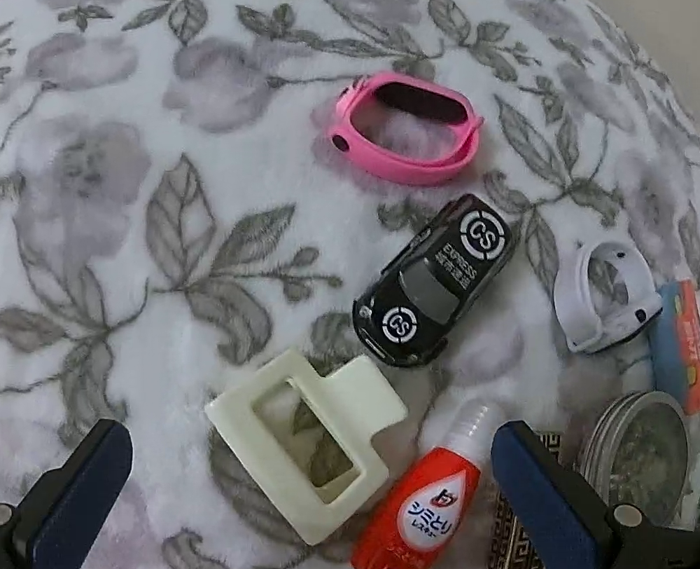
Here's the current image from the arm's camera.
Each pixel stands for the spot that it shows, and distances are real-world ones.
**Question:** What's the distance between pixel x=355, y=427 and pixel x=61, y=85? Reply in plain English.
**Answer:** The vector from pixel x=355, y=427 to pixel x=61, y=85 has a length of 0.197 m.

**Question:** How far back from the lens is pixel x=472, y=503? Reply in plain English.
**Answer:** The distance from the camera to pixel x=472, y=503 is 0.147 m.

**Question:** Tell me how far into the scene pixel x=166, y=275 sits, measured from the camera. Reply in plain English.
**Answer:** From the lens, pixel x=166, y=275 is about 0.145 m away.

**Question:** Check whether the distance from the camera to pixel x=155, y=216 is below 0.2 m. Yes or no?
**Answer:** Yes

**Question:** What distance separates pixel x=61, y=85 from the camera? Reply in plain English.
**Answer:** In this image, the depth of pixel x=61, y=85 is roughly 0.155 m.

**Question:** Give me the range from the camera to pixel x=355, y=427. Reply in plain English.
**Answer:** Pixel x=355, y=427 is at a depth of 0.125 m.

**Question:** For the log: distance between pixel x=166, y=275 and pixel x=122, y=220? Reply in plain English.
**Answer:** A straight line from pixel x=166, y=275 to pixel x=122, y=220 would be 0.029 m long.

